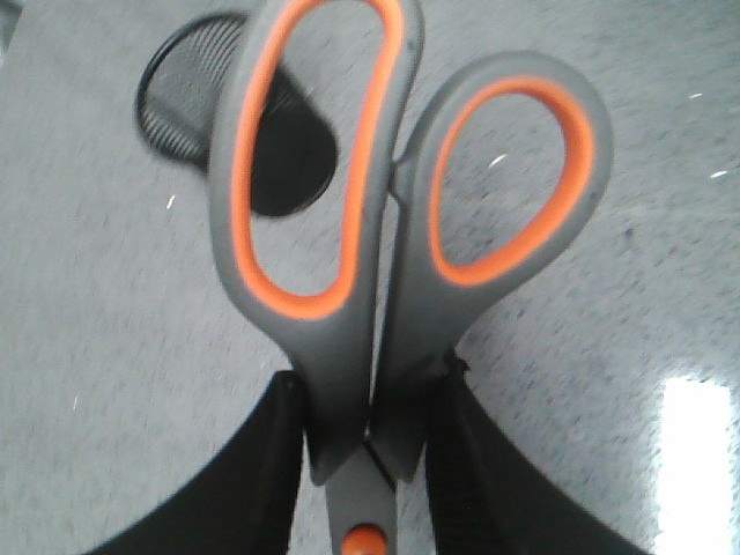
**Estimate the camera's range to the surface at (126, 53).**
18.4 inches

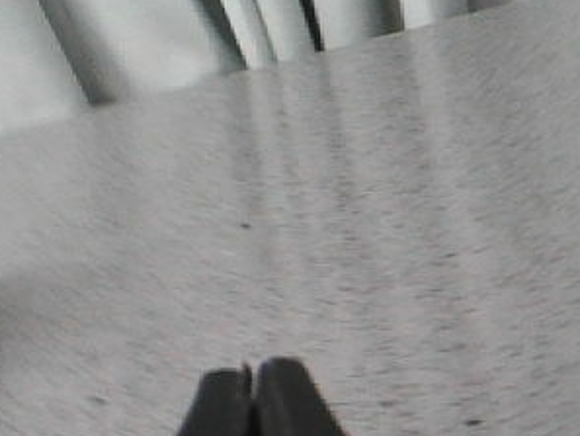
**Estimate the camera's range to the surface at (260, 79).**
24.1 inches

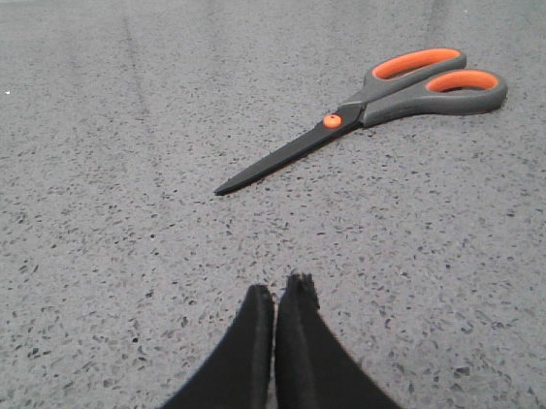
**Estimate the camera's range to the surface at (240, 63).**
13.9 inches

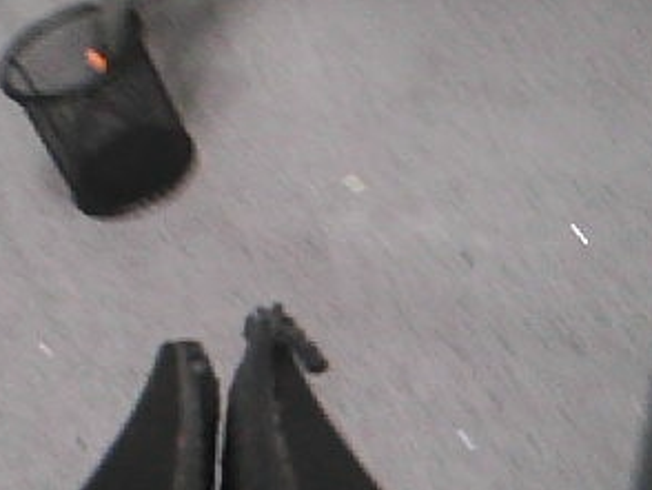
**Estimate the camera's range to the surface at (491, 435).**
18.5 inches

